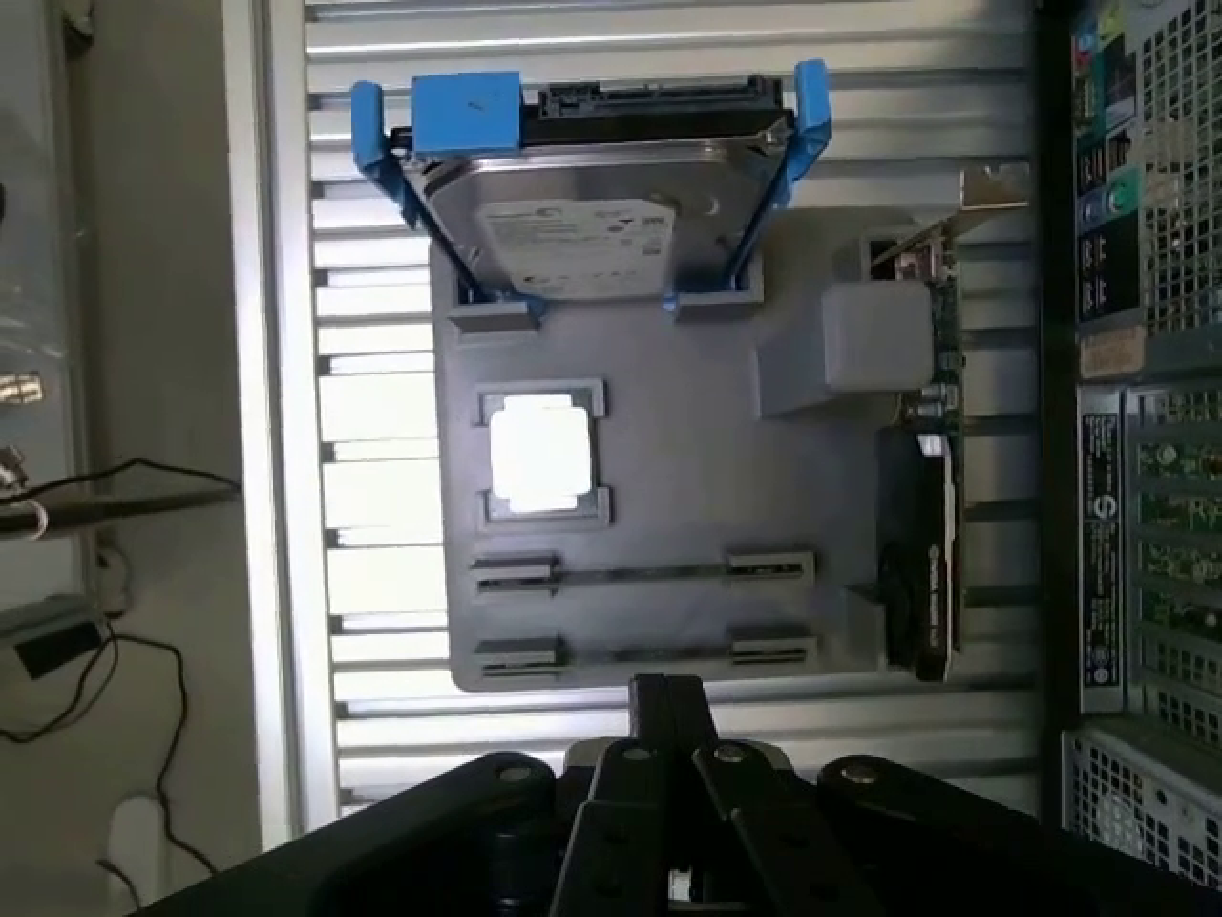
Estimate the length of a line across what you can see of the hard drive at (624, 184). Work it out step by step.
Physical span ~ 11.2 cm
Opposite edges: (387, 193), (799, 179)
Span in the image = sqrt((799 - 387)**2 + (193 - 179)**2) = 412 px
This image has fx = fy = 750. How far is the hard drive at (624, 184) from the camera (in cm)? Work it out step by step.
Depth = focal length * physical span / span in the image = 750 * 11.2 / 412 = 20.4 cm
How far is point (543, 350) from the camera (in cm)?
33.3
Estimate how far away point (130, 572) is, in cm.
124.7
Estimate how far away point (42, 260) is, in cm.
109.3
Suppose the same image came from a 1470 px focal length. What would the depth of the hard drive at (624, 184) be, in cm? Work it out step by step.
Depth = focal length * physical span / span in the image = 1470 * 11.2 / 412 = 40.0 cm
